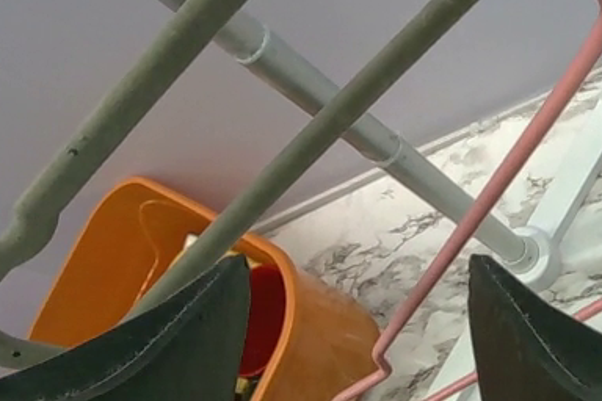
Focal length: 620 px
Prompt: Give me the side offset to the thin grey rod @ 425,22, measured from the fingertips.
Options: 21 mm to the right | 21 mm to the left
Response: 21 mm to the right

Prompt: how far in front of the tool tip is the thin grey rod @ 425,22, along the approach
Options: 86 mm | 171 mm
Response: 86 mm

